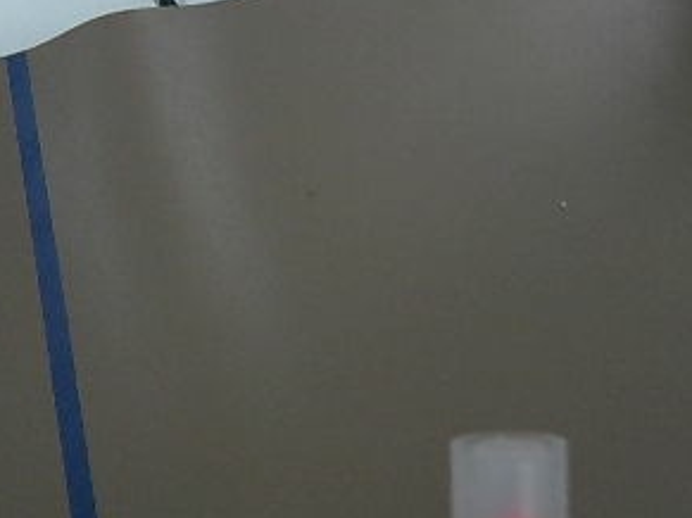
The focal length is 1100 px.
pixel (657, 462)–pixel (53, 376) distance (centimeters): 25
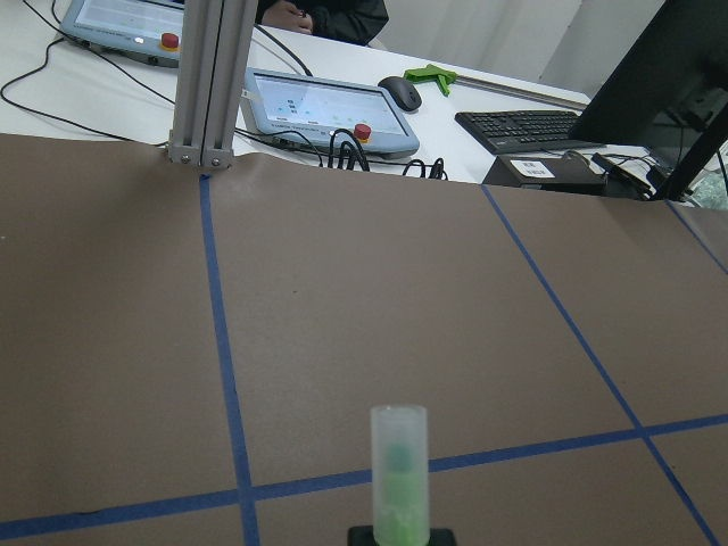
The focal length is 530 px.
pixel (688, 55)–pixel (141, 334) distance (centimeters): 94
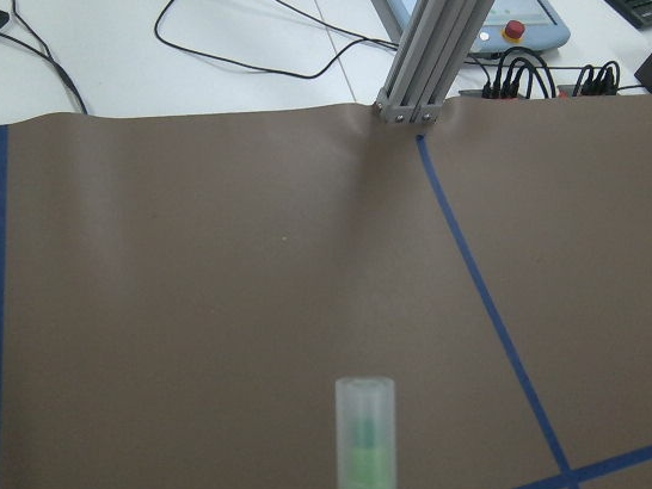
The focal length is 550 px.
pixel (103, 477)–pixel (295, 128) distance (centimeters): 36
